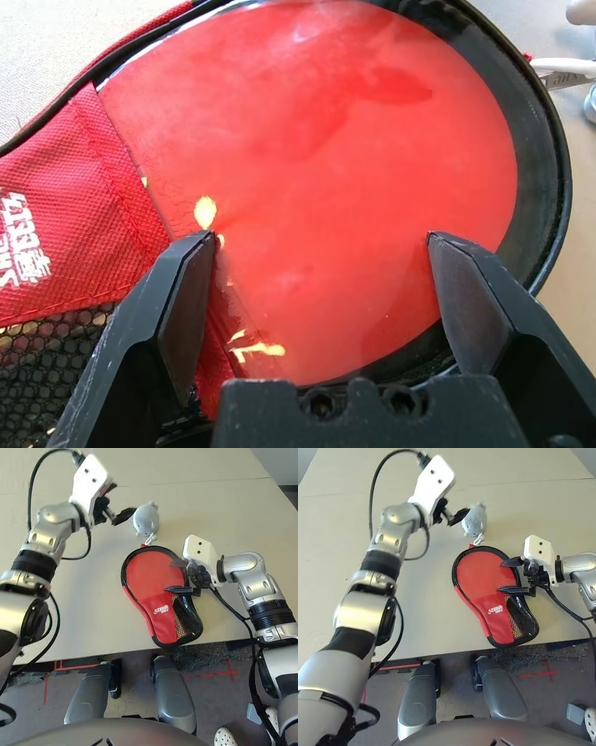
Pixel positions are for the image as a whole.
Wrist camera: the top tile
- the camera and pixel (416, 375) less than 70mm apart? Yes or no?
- No
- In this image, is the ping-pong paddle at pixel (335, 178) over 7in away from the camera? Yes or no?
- No
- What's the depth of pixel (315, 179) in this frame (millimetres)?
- 127mm from the camera.
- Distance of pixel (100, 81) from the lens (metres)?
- I'd say 0.138m.
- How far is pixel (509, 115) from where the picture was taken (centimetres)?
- About 14.1cm from the camera.
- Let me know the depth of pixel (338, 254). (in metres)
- It's about 0.119m away.
